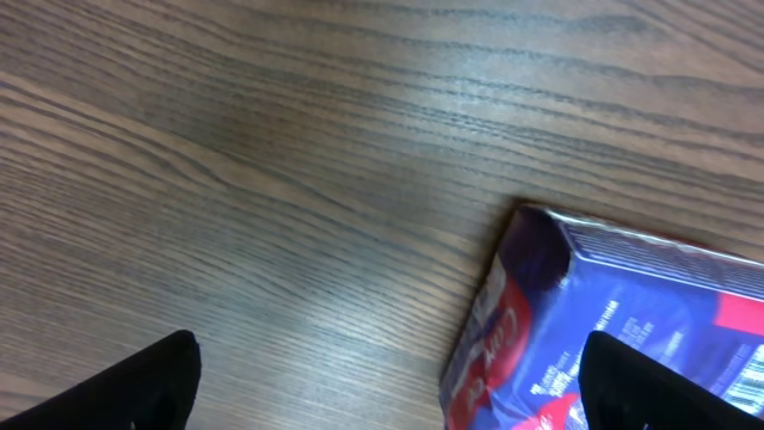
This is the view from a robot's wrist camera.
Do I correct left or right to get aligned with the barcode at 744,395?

Right for the barcode at 744,395.

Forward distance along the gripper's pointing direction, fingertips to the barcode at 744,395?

3.7 cm more.

